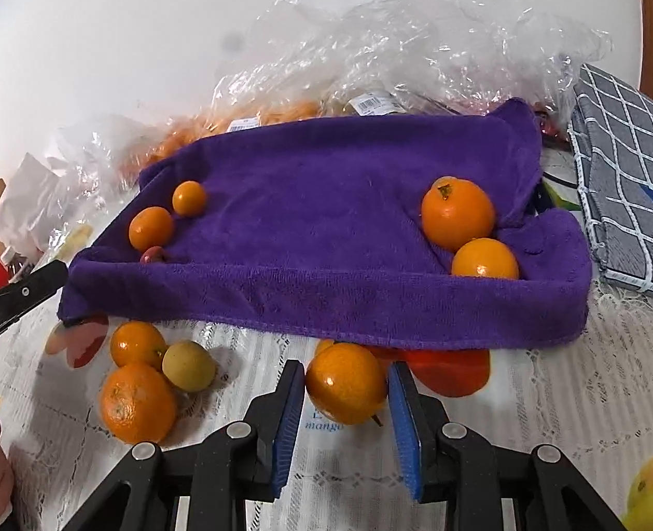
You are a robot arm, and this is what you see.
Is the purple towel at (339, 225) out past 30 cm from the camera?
No
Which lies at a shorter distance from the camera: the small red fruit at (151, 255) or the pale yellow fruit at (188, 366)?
pale yellow fruit
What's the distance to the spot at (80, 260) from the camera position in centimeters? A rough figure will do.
20
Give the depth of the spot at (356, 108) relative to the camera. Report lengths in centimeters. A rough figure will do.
31
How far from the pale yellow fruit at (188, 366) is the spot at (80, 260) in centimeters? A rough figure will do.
15
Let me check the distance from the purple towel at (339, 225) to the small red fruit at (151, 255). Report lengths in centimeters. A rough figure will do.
13
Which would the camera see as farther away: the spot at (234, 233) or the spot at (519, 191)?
spot at (234, 233)
